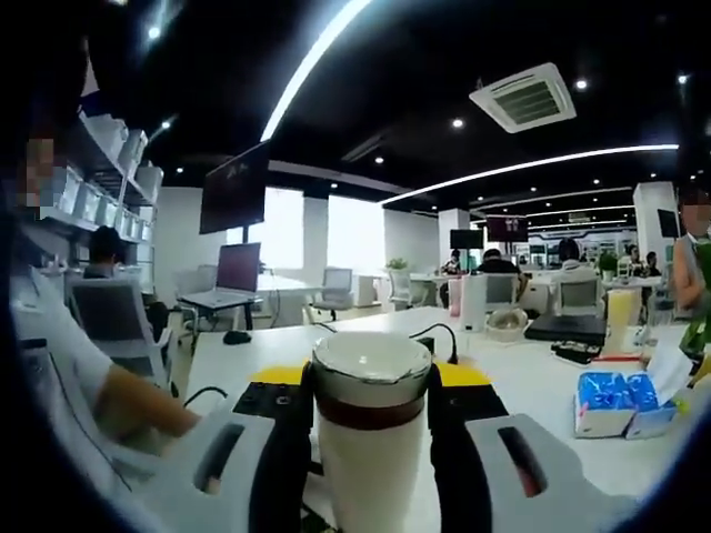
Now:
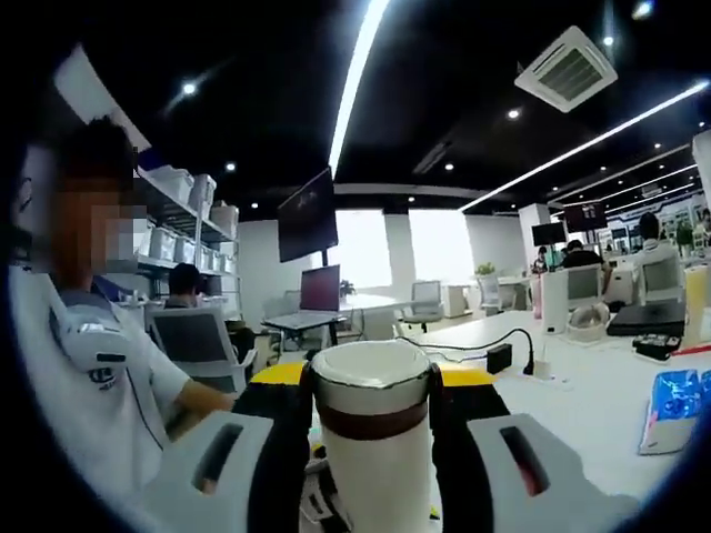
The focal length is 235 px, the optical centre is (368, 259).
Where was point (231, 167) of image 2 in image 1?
[166, 125]
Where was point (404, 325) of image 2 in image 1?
[314, 311]
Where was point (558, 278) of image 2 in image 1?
[478, 281]
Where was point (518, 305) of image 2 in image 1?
[428, 302]
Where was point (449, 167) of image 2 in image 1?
[379, 160]
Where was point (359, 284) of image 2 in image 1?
[270, 265]
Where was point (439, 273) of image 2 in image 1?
[350, 262]
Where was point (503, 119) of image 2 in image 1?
[446, 126]
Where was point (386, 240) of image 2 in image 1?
[302, 222]
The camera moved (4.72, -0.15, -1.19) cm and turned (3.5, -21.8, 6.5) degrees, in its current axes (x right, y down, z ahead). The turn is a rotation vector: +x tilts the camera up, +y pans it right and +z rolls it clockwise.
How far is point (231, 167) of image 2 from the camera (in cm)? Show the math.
In image 1: (166, 125)
Lens distortion: too large to triangulate
Depth ≈ 300.0 cm
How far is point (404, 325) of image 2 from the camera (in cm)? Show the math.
In image 1: (314, 311)
Lens distortion: small
Without the rotation = (314, 311) rotated by (-3.5, 21.8, -6.5) degrees = (411, 327)
Disparity in x = 411 − 404 = 7 px, too small to triangulate
Depth ≈ 330.0 cm
